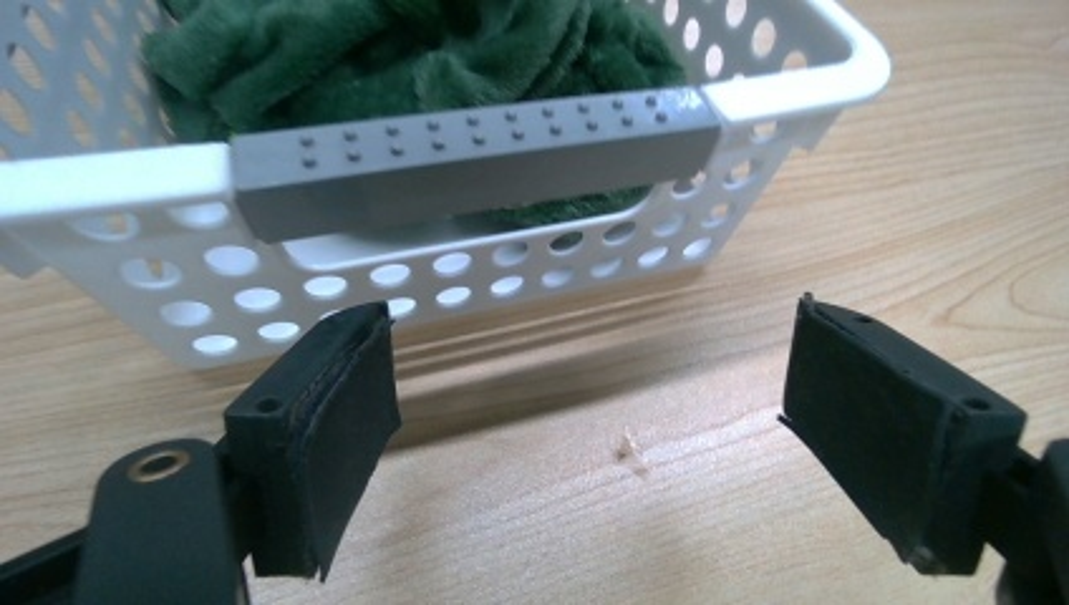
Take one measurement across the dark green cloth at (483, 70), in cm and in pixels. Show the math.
True size ≈ 14.9 cm
Endpoints: (152, 70), (681, 70)
Size in the image = 681 - 152 = 529 px
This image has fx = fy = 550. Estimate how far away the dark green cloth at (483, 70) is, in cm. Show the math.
Depth = focal length * true size / size in the image = 550 * 14.9 / 529 = 15.5 cm
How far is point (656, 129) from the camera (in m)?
0.093
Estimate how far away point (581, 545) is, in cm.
12.6
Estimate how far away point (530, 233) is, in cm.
12.6
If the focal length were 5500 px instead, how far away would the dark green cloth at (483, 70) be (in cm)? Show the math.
Depth = focal length * true size / size in the image = 5500 * 14.9 / 529 = 154.9 cm
